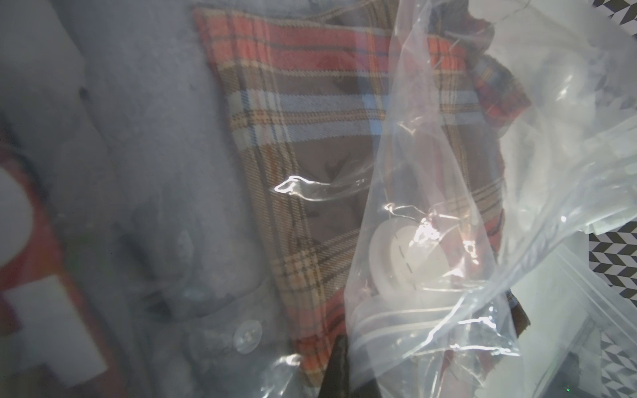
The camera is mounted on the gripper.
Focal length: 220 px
| lens-to-spot at (212, 228) distance (cm) | 8.8 |
| range the spot at (216, 29) to the spot at (239, 254) (cm) | 8.2 |
| distance from the spot at (121, 47) to the spot at (230, 167) (cm) | 4.9 |
| the spot at (121, 47) depth estimate (cm) | 7.4 |
| the spot at (216, 29) camera distance (cm) | 8.4 |
